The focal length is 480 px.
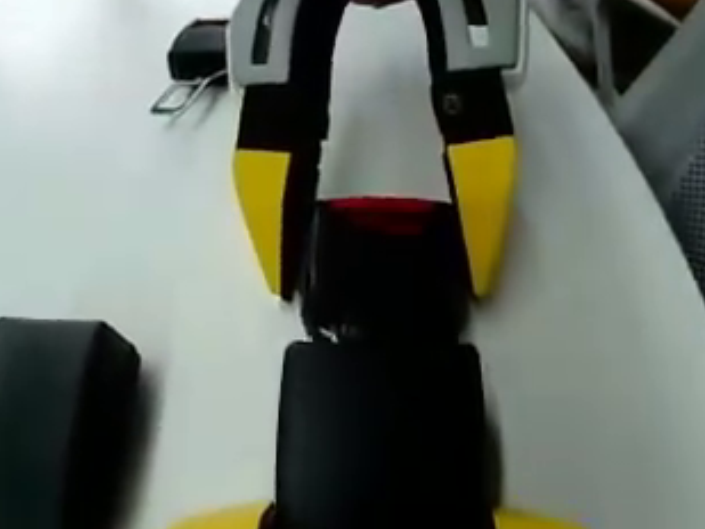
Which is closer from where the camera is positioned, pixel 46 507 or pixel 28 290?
pixel 46 507

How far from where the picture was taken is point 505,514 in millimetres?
95

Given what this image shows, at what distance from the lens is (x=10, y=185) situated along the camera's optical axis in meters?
0.21

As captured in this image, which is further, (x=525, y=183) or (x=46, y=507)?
(x=525, y=183)

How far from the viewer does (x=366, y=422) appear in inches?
3.98

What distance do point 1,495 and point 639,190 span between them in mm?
265

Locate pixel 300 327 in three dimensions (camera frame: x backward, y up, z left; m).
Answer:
(-0.156, -0.020, 0.017)

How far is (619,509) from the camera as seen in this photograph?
0.11 meters

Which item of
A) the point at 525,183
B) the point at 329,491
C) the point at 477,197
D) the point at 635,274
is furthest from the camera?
the point at 525,183

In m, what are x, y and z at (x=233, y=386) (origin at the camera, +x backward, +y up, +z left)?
(-0.144, -0.038, 0.037)

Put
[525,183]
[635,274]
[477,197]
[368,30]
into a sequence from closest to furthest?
[477,197], [635,274], [525,183], [368,30]

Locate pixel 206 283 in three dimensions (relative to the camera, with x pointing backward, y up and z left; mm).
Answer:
(-168, -7, 52)

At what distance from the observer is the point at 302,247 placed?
0.16 metres

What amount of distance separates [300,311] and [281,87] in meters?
0.07

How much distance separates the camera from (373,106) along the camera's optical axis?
226 millimetres

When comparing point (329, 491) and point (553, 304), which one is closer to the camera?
point (329, 491)

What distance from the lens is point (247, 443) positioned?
0.13 meters

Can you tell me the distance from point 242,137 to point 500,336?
0.11m

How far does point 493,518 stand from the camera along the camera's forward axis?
0.305 feet

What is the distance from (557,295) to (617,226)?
0.158 feet

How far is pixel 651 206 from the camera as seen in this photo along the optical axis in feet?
0.60

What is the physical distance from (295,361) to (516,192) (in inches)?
4.74

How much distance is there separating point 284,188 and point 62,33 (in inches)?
13.67
